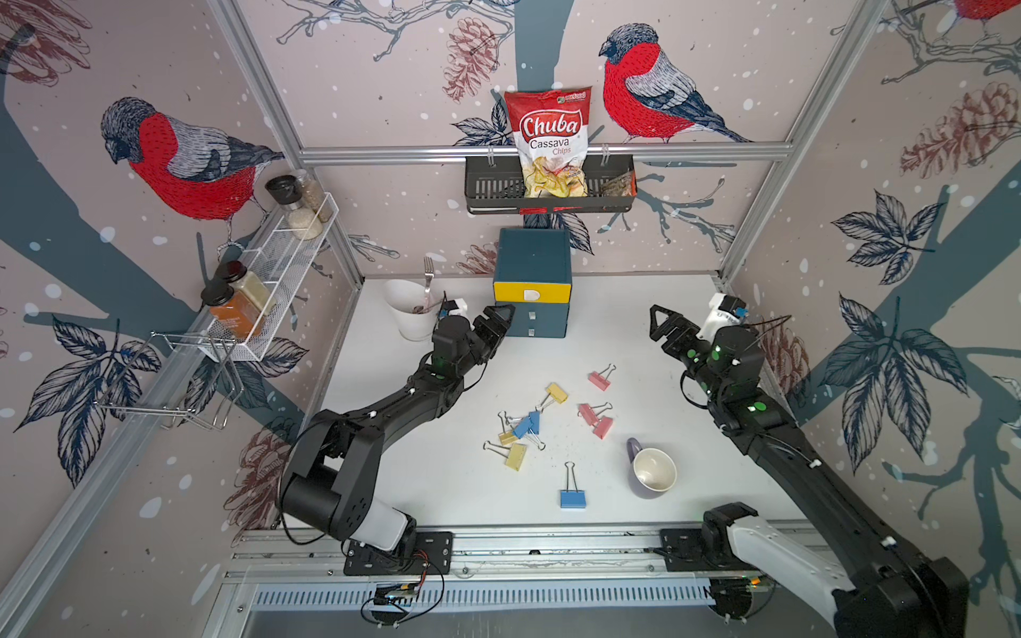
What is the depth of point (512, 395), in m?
0.964
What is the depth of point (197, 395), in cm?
68.8
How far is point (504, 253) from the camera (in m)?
0.979
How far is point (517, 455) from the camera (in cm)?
85.9
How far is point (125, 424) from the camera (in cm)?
54.0
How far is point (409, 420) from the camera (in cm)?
57.4
